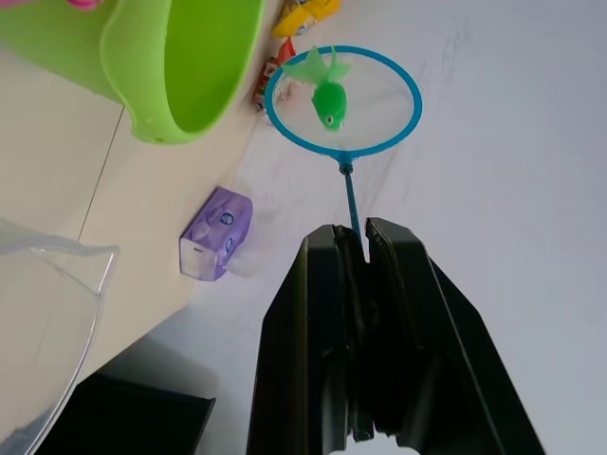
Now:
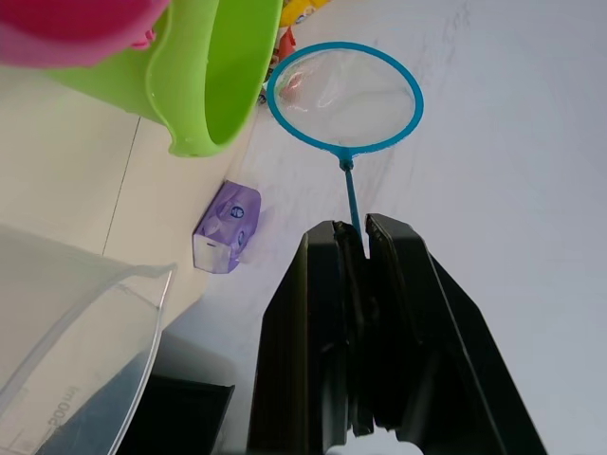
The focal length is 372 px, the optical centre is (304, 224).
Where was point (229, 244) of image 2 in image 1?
[217, 250]
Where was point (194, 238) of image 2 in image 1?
[181, 242]
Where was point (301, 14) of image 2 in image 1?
[301, 25]
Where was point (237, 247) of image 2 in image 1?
[225, 255]
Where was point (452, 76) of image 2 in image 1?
[452, 94]
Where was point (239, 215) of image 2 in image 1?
[229, 222]
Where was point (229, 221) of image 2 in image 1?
[217, 227]
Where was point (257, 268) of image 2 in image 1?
[246, 278]
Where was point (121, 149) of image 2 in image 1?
[101, 141]
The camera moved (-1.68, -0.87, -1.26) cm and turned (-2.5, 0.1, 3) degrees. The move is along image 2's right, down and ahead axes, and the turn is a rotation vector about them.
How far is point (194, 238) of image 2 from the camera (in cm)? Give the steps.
Same point in image 1: (181, 242)
Lens distortion: small
Corrected for the turn = (181, 242) rotated by (2.5, -0.1, -3) degrees = (181, 232)
Disparity in x = 181 - 194 = -13 px
Pixels from centre = 181 - 304 = -123 px
Depth = (focal length * move right - pixels from centre * move ahead) / disparity = (372 * (-1.68) - (-123) * (-1.26)) / (-13) = (-624.96 - 154.98) / (-13) = -779.94 / (-13) = 60.0 cm
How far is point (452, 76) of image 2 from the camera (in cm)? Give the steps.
Same point in image 1: (452, 94)
Lens distortion: small
Corrected for the turn = (452, 94) rotated by (2.5, -0.1, -3) degrees = (446, 68)
Disparity in y = 68 - 76 = -8 px, too small to triangulate
Estimated depth ≈ 69.7 cm
